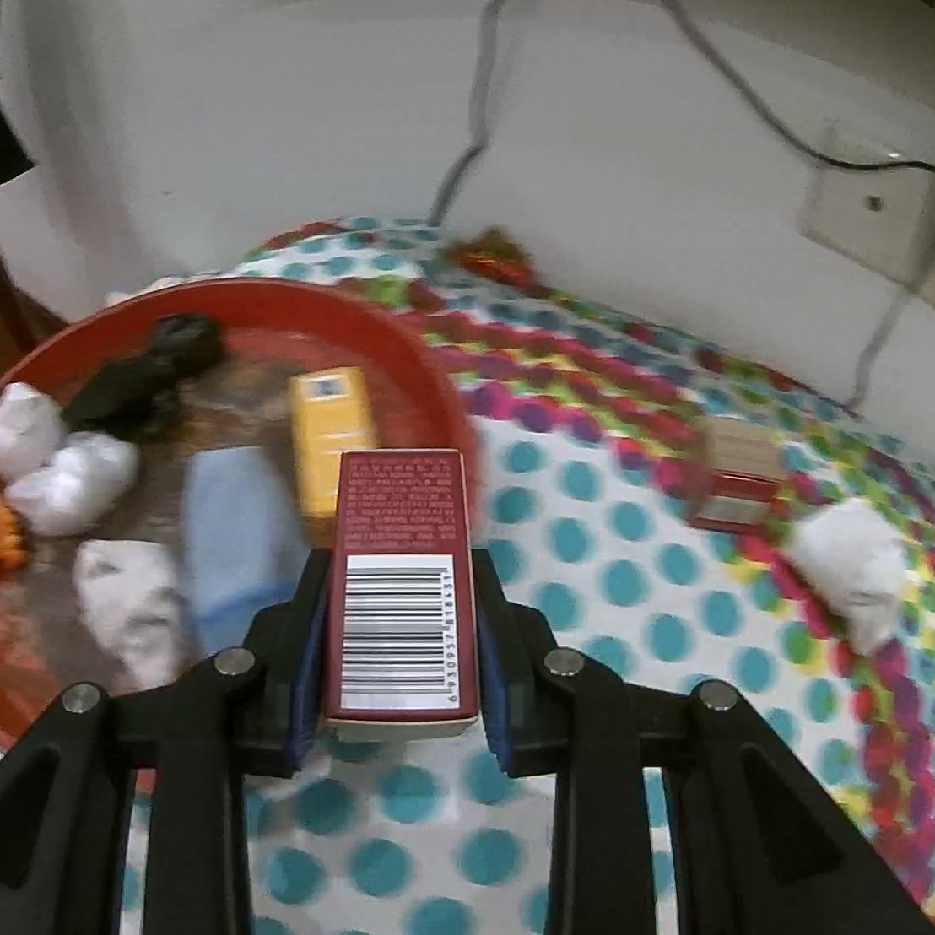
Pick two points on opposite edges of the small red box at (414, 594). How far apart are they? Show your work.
True size ≈ 2.8 cm
Endpoints: (329, 594), (472, 594)
Apparent size = 472 − 329 = 143 px
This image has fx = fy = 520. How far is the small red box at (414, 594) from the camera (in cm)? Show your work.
Depth = focal length × true size / apparent size = 520 × 2.8 / 143 = 10.2 cm
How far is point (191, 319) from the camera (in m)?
0.318
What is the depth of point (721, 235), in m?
0.294
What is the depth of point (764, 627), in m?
0.193
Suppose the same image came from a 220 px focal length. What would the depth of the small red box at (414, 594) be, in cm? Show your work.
Depth = focal length × true size / apparent size = 220 × 2.8 / 143 = 4.3 cm
